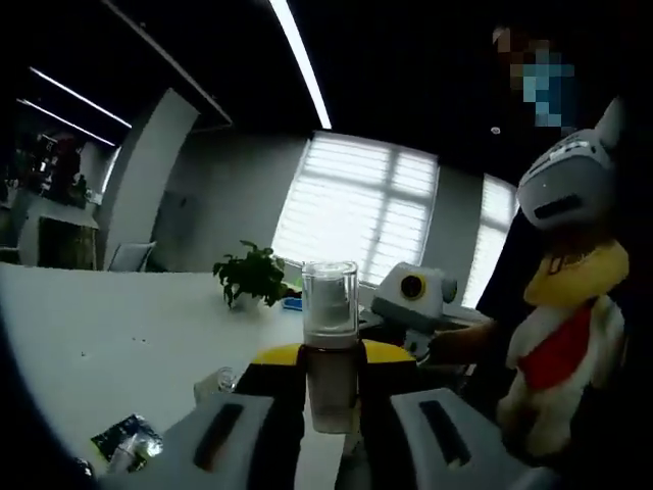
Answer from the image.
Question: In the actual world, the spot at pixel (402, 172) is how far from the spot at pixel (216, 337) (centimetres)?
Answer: I'd say 256.6 centimetres.

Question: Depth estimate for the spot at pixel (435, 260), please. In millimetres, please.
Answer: Estimated at 2293 millimetres.

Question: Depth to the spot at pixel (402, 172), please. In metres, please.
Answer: Approximately 2.476 metres.

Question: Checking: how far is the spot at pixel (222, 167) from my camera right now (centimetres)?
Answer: Depth: 281.3 centimetres.

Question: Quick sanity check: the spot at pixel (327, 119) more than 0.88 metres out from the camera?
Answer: Yes.

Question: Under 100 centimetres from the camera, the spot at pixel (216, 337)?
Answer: Yes.

